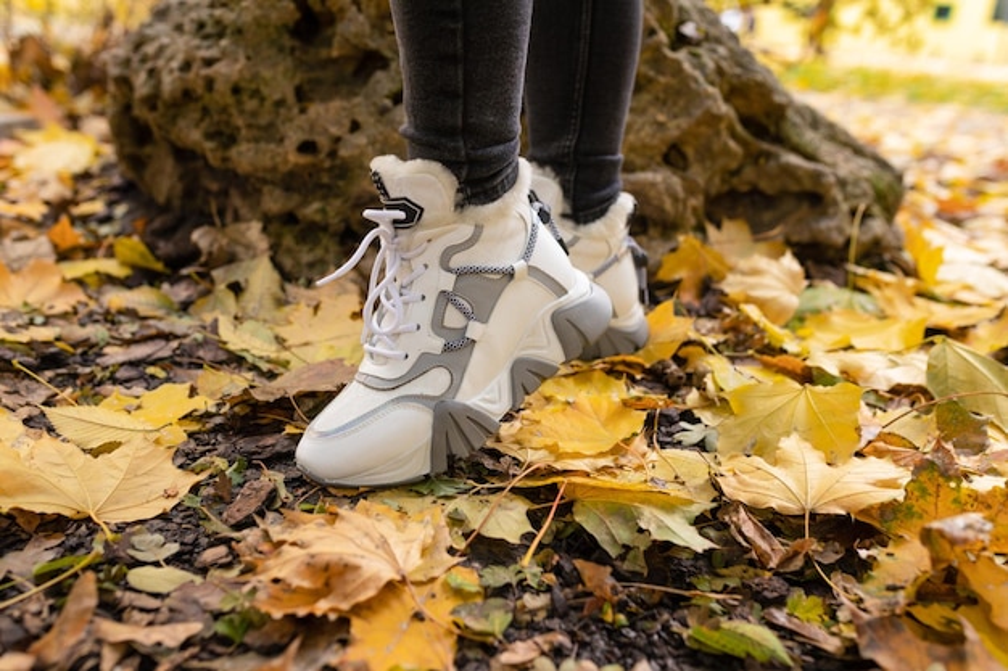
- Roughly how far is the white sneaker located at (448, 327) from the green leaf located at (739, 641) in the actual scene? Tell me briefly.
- Approximately 11.3 in.
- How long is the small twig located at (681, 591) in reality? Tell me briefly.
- close to 2.8 in
